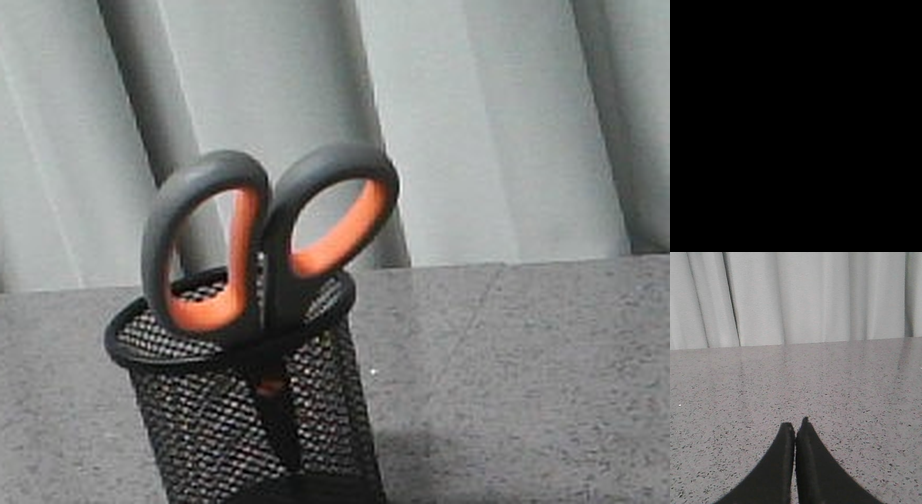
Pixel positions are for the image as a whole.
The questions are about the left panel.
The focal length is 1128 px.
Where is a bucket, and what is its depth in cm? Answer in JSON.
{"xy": [257, 456], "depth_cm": 38.0}
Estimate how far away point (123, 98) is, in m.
0.707
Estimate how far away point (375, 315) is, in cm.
61.7
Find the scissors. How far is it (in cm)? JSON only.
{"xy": [267, 236], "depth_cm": 32.3}
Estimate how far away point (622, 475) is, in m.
0.429
